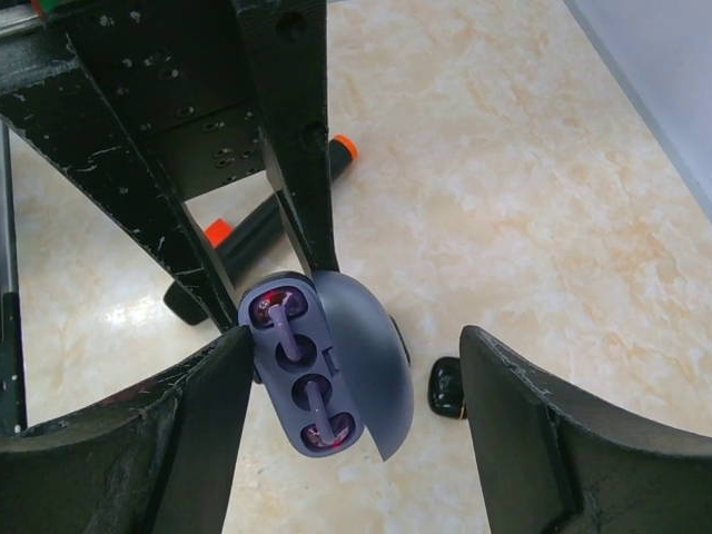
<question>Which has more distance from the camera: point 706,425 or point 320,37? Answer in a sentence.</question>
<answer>When point 320,37 and point 706,425 are compared by camera distance, the farther is point 706,425.</answer>
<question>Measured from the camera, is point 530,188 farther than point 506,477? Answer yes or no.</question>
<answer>yes</answer>
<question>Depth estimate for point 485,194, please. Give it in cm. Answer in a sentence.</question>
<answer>As far as I can tell, point 485,194 is 51.7 centimeters from the camera.</answer>
